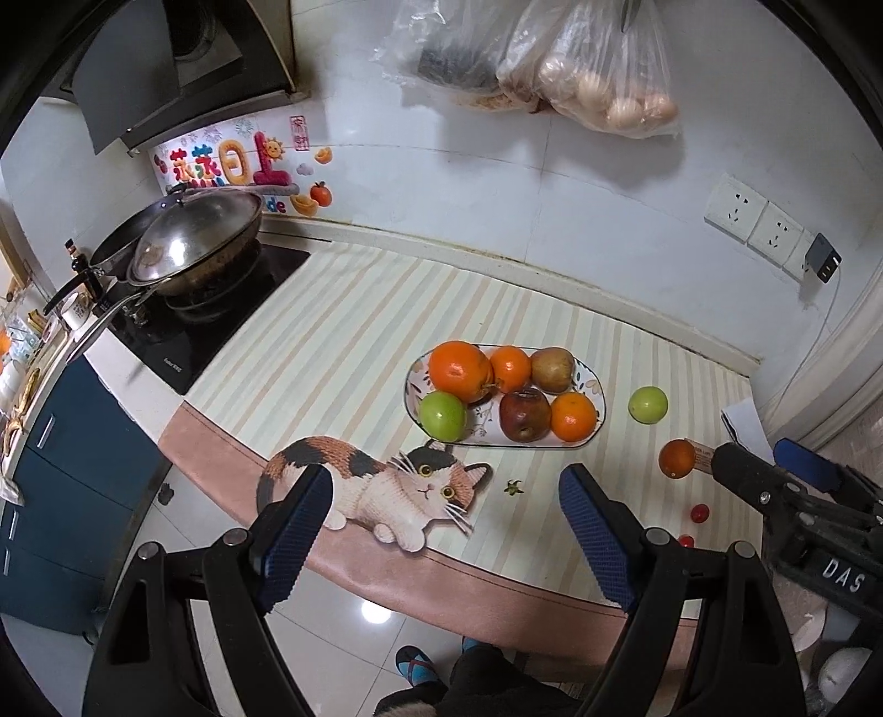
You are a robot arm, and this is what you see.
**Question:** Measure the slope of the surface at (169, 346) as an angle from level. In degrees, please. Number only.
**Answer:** 1

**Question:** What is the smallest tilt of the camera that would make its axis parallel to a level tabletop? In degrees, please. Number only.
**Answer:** 52

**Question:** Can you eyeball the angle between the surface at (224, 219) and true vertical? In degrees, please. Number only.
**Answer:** 68

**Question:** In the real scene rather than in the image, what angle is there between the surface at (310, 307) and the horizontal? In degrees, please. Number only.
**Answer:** 0

